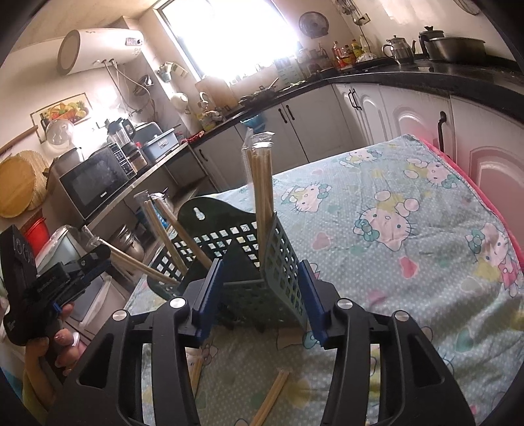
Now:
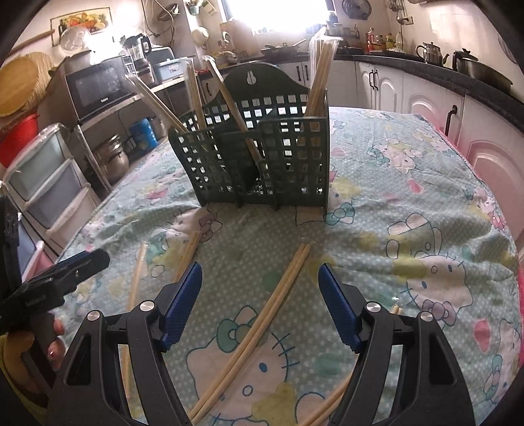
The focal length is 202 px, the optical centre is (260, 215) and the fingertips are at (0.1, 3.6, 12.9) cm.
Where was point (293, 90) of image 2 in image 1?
[241, 220]
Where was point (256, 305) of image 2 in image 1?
[247, 419]
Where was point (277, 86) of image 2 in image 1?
[225, 220]
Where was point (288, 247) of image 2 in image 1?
[271, 372]
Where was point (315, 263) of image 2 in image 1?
[292, 387]
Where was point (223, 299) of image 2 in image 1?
[224, 413]
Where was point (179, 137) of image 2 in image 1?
[157, 281]
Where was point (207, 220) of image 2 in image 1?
[206, 344]
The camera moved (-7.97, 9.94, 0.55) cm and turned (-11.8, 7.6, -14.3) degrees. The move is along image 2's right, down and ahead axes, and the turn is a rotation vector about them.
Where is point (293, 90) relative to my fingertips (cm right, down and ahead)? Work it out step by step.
Match in image 1: (241, 220)
Lens distortion: too large to triangulate
Estimated depth: about 20.0 cm
Right of the camera: about 3.9 cm
Down from the camera: about -14.6 cm
From the fingertips = (right, down, depth) - fingertips = (3.9, -14.6, 20.0) - (0.1, 3.6, 12.9) = (3.8, -18.2, 7.1) cm
Between the fingers? no
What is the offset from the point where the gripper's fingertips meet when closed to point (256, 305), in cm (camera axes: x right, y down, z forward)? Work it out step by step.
Match in image 1: (247, 419)
Lens distortion: too large to triangulate
Estimated depth: about 15.8 cm
Right of the camera: about -0.3 cm
Down from the camera: about 7.6 cm
From the fingertips = (right, down, depth) - fingertips = (-0.3, 7.6, 15.8) - (0.1, 3.6, 12.9) = (-0.4, 4.0, 2.9) cm
Between the fingers? no
